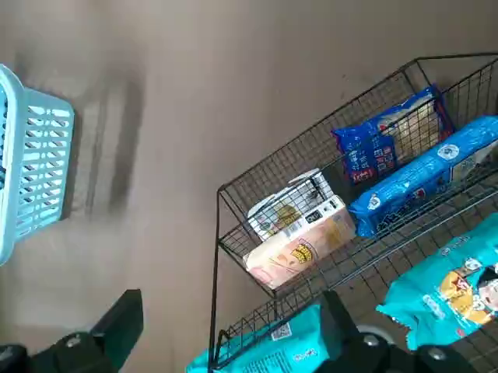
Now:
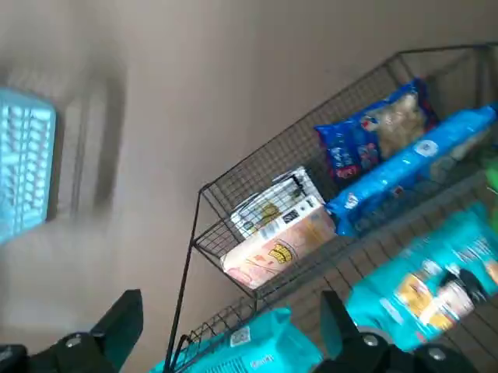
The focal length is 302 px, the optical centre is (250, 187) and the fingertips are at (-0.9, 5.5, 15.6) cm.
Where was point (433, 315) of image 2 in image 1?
[473, 310]
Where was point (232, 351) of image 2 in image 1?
[275, 345]
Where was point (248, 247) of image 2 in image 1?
[271, 246]
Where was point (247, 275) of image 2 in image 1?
[268, 274]
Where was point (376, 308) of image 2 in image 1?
[418, 305]
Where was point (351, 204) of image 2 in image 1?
[373, 206]
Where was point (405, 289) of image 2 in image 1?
[446, 286]
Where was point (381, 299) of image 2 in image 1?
[423, 295]
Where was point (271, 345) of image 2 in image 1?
[313, 339]
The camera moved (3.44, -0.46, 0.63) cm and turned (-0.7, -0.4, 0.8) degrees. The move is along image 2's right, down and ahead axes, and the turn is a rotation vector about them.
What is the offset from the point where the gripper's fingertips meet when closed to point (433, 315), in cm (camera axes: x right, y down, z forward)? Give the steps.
Match in image 1: (473, 310)
Lens distortion: small
Corrected for the turn = (473, 310) rotated by (0.7, 0.4, -0.8) degrees = (477, 303)
Shift in x = 477 - 433 = 44 px
Pixels from centre = 477 - 250 = 227 px
Depth = (focal length * move right - pixels from centre * move ahead) / shift = (302 * 3.44 - 227 * 0.63) / 44 = (1038.88 - 143.01) / 44 = 895.87 / 44 = 20.4 cm
Right of the camera = (x - centre x) * depth / focal length = (433 - 250) * 20.4 / 302 = 12.4 cm
Down from the camera = (y - centre y) * depth / focal length = (315 - 187) * 20.4 / 302 = 8.6 cm
From the fingertips = (right, down, depth) - fingertips = (12.4, 8.6, 20.4) - (-0.9, 5.5, 15.6) = (13.3, 3.1, 4.8) cm
Would the fingertips close on that exact spot? no
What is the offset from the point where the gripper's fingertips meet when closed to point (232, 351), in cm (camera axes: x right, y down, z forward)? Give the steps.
Match in image 1: (275, 345)
Lens distortion: small
Corrected for the turn = (275, 345) rotated by (0.7, 0.4, -0.8) degrees = (279, 340)
Shift in x = 279 - 232 = 47 px
Pixels from centre = 279 - 250 = 29 px
Depth = (focal length * move right - pixels from centre * move ahead) / shift = (302 * 3.44 - 29 * 0.63) / 47 = (1038.88 - 18.27) / 47 = 1020.61 / 47 = 21.7 cm
Right of the camera = (x - centre x) * depth / focal length = (232 - 250) * 21.7 / 302 = -1.3 cm
Down from the camera = (y - centre y) * depth / focal length = (351 - 187) * 21.7 / 302 = 11.8 cm
From the fingertips = (right, down, depth) - fingertips = (-1.3, 11.8, 21.7) - (-0.9, 5.5, 15.6) = (-0.4, 6.3, 6.1) cm
Would the fingertips close on that exact spot? no
